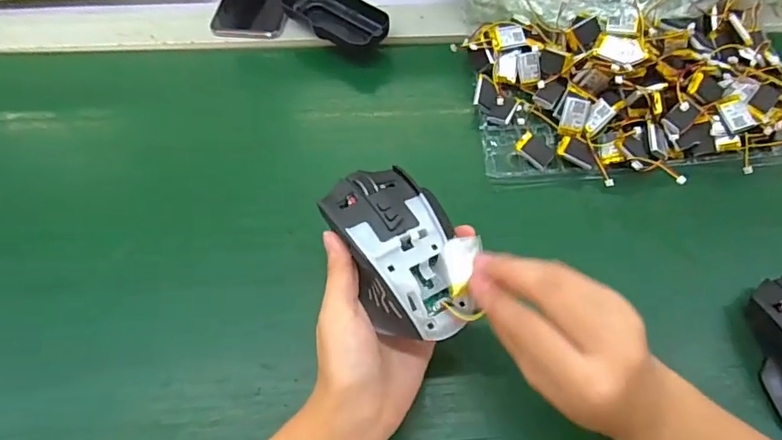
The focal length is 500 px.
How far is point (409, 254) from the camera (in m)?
0.27
